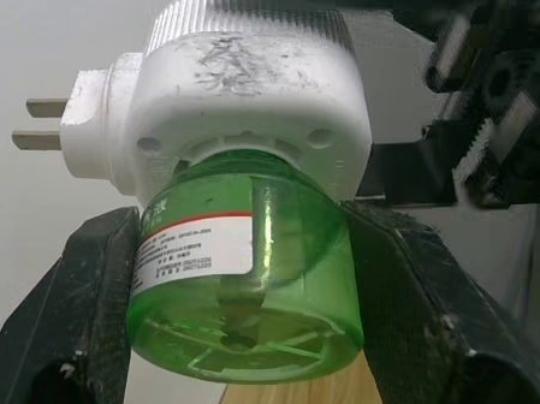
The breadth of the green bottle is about 3.5 cm.
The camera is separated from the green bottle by 6.7 cm.
